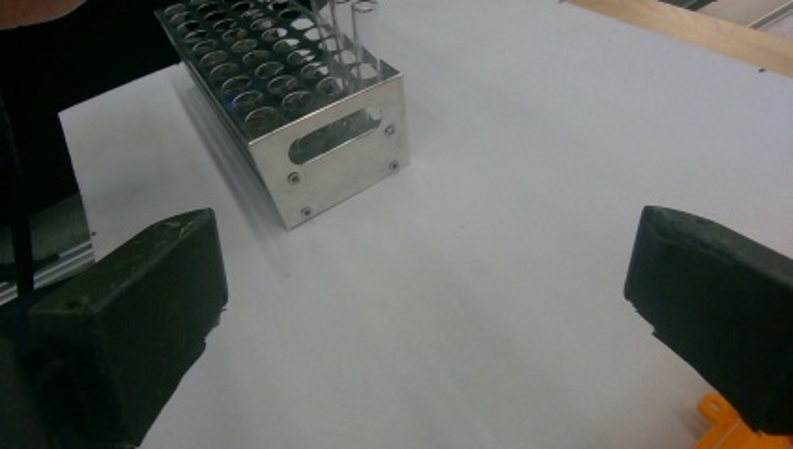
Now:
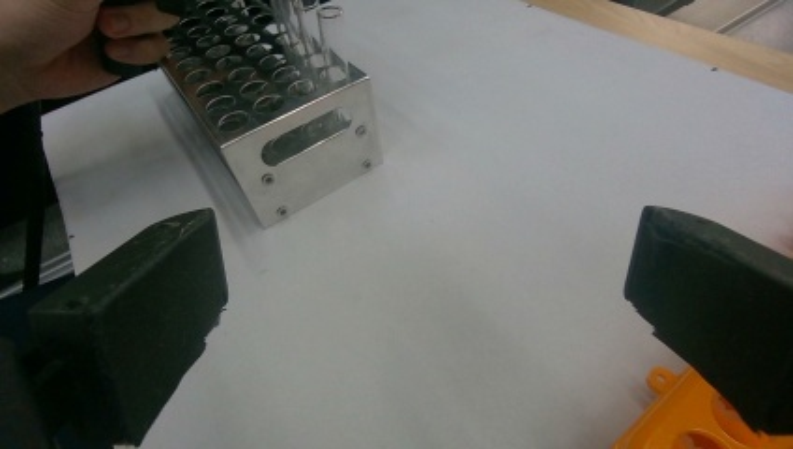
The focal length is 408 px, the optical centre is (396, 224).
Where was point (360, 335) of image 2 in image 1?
[388, 345]
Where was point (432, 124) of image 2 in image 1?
[461, 124]
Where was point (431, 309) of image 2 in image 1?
[462, 319]
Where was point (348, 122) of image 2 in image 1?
[378, 121]
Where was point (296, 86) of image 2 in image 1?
[325, 83]
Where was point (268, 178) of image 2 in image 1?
[294, 177]
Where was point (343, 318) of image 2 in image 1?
[370, 326]
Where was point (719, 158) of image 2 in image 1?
[770, 165]
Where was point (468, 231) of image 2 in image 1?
[500, 237]
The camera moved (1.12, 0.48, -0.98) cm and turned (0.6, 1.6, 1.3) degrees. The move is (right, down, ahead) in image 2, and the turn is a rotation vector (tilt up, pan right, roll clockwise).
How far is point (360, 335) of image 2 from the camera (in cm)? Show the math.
Same point in image 1: (388, 345)
Lens distortion: small
Without the rotation = (388, 345) rotated by (-0.6, -1.6, -1.3) degrees = (379, 350)
Disparity in x = 379 - 360 = 19 px
Pixels from centre = 379 - 396 = -17 px
Depth = (focal length · move right - pixels from centre · move ahead) / disparity = (408 · 1.12 - (-17) · (-0.98)) / 19 = (456.96 - 16.66) / 19 = 440.3 / 19 = 23.2 cm
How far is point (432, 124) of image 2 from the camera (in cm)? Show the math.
Same point in image 1: (461, 124)
Lens distortion: small
Without the rotation = (461, 124) rotated by (-0.6, -1.6, -1.3) degrees = (447, 128)
Disparity in x = 447 - 432 = 15 px
Pixels from centre = 447 - 396 = 51 px
Depth = (focal length · move right - pixels from centre · move ahead) / disparity = (408 · 1.12 - 51 · (-0.98)) / 15 = (456.96 - (-49.98)) / 15 = 506.94 / 15 = 33.8 cm
